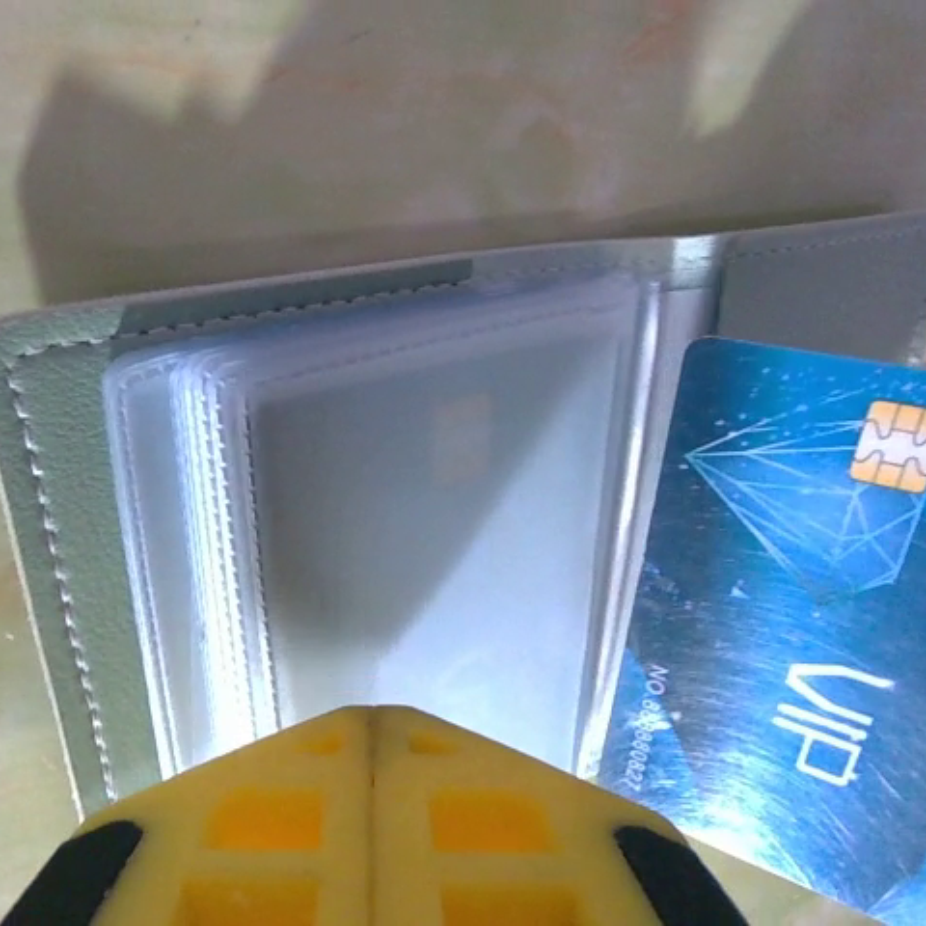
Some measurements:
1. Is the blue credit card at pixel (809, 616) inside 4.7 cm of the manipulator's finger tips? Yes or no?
no
